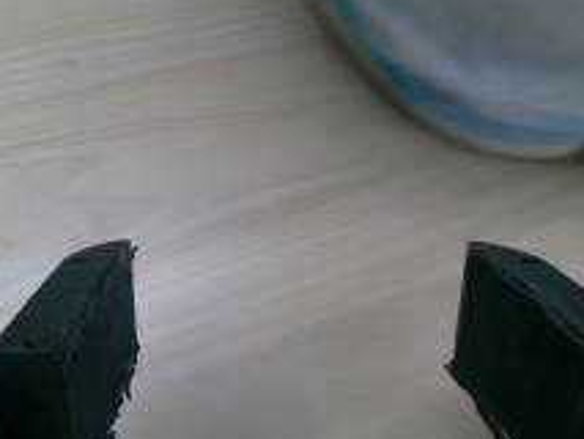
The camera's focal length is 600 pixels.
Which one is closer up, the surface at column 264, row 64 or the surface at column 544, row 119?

surface at column 544, row 119

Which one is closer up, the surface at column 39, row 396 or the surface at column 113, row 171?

surface at column 39, row 396

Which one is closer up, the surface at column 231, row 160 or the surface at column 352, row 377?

surface at column 352, row 377

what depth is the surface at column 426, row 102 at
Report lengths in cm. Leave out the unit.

20.2

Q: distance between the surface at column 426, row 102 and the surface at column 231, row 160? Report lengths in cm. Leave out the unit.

6.7

